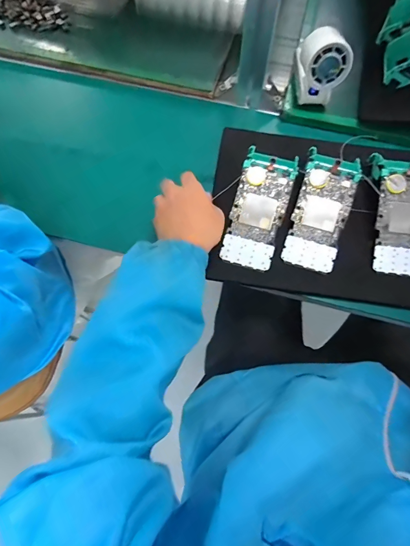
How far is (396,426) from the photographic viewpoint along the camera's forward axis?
40.3 cm

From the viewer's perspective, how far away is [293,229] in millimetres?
415

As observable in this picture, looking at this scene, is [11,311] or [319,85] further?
[319,85]

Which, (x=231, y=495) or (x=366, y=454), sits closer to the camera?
(x=231, y=495)

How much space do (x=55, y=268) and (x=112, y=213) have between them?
15.1 cm

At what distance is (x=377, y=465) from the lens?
0.340 metres

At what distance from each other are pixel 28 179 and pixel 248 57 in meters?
0.366

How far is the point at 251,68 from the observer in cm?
46.0

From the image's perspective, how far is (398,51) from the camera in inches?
19.67

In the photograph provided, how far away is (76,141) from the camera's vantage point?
0.487 metres

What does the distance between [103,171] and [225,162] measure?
0.197 meters

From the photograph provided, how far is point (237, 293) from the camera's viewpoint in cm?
53.7

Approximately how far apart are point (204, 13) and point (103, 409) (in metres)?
0.665

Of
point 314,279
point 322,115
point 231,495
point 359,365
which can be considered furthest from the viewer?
point 322,115

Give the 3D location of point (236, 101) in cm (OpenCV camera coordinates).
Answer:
(5.2, -28.5, 52.4)

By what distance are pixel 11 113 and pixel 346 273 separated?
1.780 ft

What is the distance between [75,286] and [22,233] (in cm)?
28.2

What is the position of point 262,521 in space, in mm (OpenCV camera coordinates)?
(39, 169, 214)

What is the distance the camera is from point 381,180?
41.5 centimetres

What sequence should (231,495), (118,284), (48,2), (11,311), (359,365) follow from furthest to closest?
(48,2)
(359,365)
(11,311)
(118,284)
(231,495)

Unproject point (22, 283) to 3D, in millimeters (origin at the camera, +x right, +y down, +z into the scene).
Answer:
(-218, 12, 377)

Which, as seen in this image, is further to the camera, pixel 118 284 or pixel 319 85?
pixel 319 85

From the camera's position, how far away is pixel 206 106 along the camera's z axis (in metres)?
0.519
